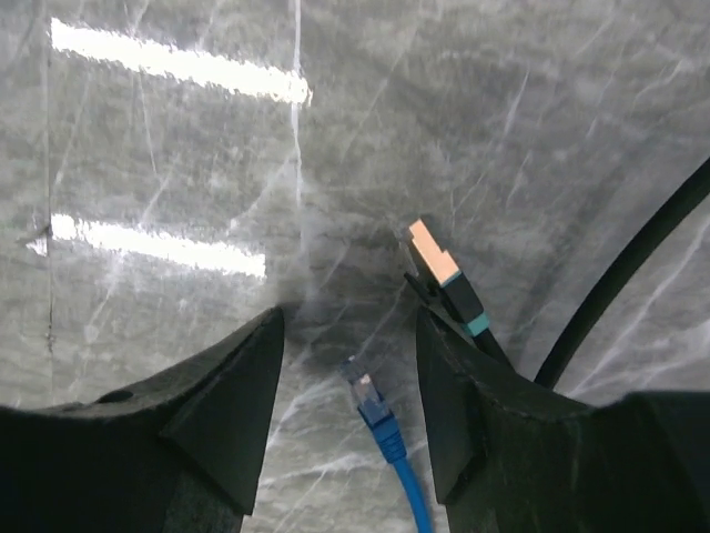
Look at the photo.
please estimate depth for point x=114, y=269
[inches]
5.8in

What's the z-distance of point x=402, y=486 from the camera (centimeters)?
17.6cm

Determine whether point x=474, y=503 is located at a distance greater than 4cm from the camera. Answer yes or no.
Yes

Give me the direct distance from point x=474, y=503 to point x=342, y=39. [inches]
4.6in

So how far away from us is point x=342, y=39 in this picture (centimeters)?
12.3cm

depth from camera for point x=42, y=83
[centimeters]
12.7cm

